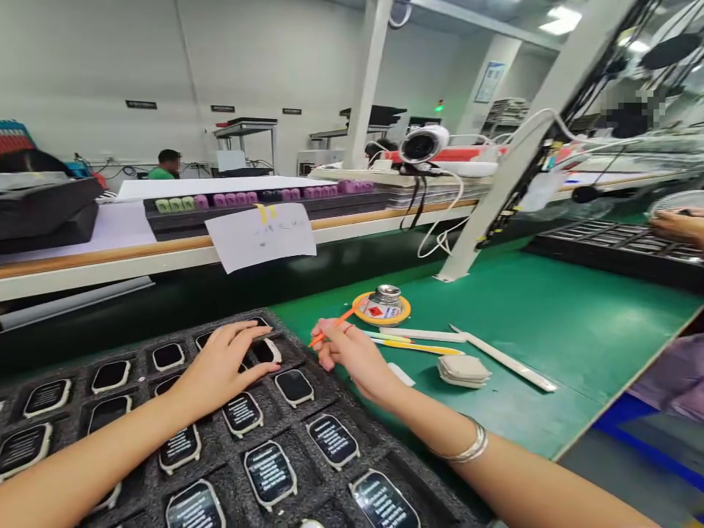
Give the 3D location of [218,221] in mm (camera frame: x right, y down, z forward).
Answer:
(-152, -66, 244)

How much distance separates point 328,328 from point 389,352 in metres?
0.153

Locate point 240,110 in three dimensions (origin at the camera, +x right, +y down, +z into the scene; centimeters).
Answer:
(-126.5, -237.5, 251.1)

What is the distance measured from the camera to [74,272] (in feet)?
0.549

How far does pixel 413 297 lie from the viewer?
1.948 feet

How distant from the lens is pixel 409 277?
0.680m

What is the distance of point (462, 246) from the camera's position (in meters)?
0.657

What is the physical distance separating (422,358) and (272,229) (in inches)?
13.47

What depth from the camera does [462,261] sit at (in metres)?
0.671

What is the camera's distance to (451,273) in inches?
27.24

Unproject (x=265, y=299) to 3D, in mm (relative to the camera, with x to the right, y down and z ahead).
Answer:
(-329, 183, 854)

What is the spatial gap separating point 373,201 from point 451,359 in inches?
12.77

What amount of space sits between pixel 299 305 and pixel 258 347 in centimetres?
25.1

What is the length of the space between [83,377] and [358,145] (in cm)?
93.7

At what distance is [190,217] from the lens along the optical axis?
0.729ft

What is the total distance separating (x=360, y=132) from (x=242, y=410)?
2.948 feet

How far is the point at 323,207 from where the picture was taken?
32.6cm

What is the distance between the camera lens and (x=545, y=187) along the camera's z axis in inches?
22.75
